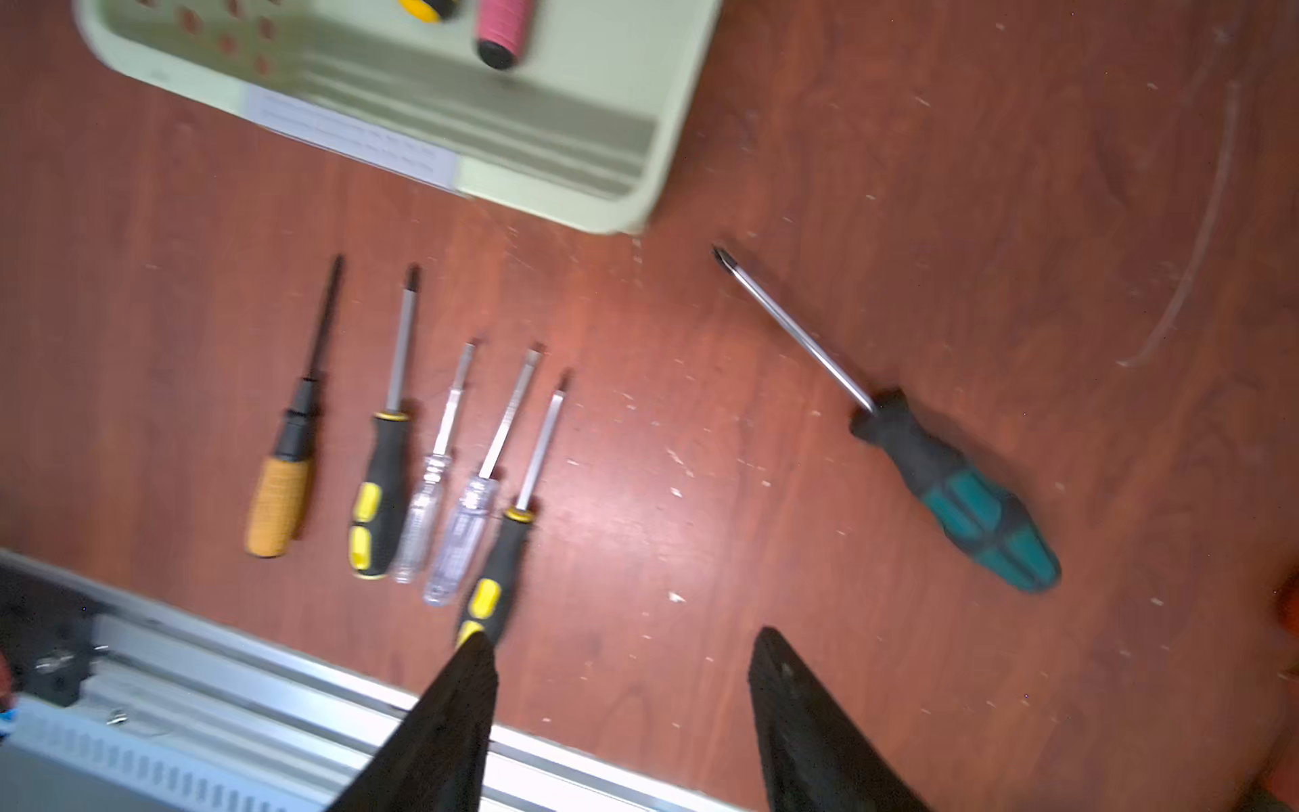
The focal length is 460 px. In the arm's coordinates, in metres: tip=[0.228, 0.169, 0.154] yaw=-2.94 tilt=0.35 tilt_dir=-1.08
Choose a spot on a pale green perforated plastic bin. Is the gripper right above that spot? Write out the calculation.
Pale green perforated plastic bin: pixel (552, 139)
Spot straight below the gripper: (653, 460)
Offset right in the image ≈ -0.050 m
Offset up in the image ≈ 0.149 m
Image right, in the arm's axes = (cos(yaw), sin(yaw)) = (cos(-2.94), sin(-2.94)) = (-0.980, -0.200)
Image up, in the arm's axes = (-sin(yaw), cos(yaw)) = (0.200, -0.980)
Move = offset right · image right + offset up · image up = -0.050 · (-0.980, -0.200) + 0.149 · (0.200, -0.980) = (0.079, -0.136) m
Goal = tip + move = (0.228, 0.169) + (0.079, -0.136) = (0.307, 0.033) m
Distance to move = √(0.079² + (-0.136)²) = 0.157 m
Lined up (within 0.02 m)? 0.157 ≥ 0.02, so no
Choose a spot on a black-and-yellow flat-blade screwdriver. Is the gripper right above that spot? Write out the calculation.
Black-and-yellow flat-blade screwdriver: pixel (381, 497)
Spot straight below the gripper: (653, 460)
Offset right in the image ≈ -0.142 m
Offset up in the image ≈ -0.019 m
Image right, in the arm's axes = (cos(yaw), sin(yaw)) = (cos(-2.94), sin(-2.94)) = (-0.980, -0.200)
Image up, in the arm's axes = (-sin(yaw), cos(yaw)) = (0.200, -0.980)
Move = offset right · image right + offset up · image up = -0.142 · (-0.980, -0.200) + (-0.019) · (0.200, -0.980) = (0.135, 0.047) m
Goal = tip + move = (0.228, 0.169) + (0.135, 0.047) = (0.363, 0.216) m
Distance to move = √(0.135² + 0.047²) = 0.143 m
Lined up (within 0.02 m)? 0.143 ≥ 0.02, so no
